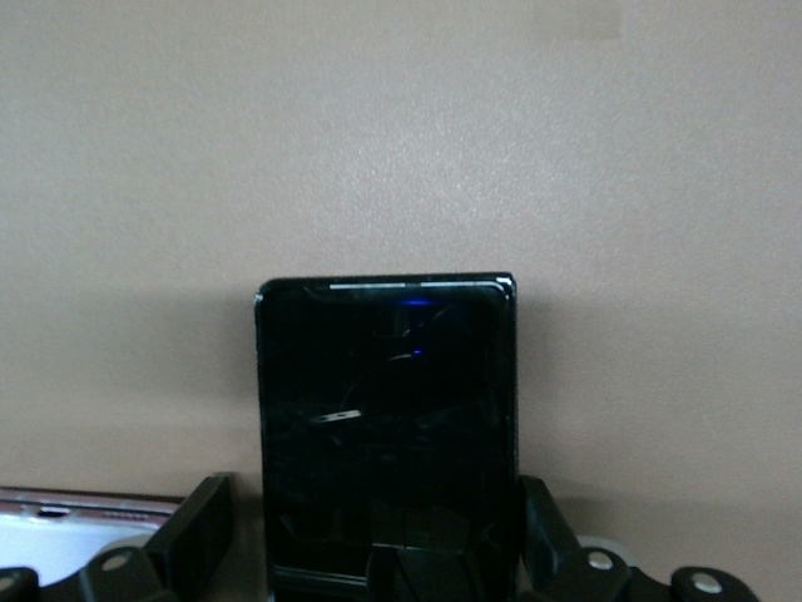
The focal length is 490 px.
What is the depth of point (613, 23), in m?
0.130
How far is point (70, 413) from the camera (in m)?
0.146
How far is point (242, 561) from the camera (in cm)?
14.8
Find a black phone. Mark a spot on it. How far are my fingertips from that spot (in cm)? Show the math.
Where the fingertips would meet: pixel (374, 490), depth ≈ 16.4 cm
Black phone: pixel (389, 370), depth ≈ 11.9 cm
Forward = object depth - fingertip depth = 11.9 - 16.4 = -4.5 cm
Right of the fingertips ≈ 0.6 cm
Down from the fingertips ≈ -4.7 cm
Distance = √(forward² + right² + down²) = √((-4.5)² + 0.6² + (-4.7)²) = 6.5 cm
